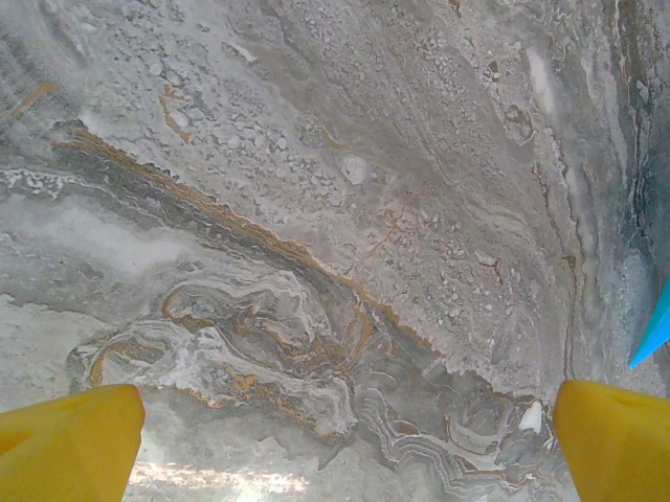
Is the spot at pixel column 125, row 92 more than 9 inches from where the picture was taken? True or false?
False.

Need depth of the spot at pixel column 441, row 155 from the camera. Measure in inches.
7 inches.

For the spot at pixel column 484, row 186 and the spot at pixel column 5, row 128, which is farther from the camera?
The spot at pixel column 484, row 186.

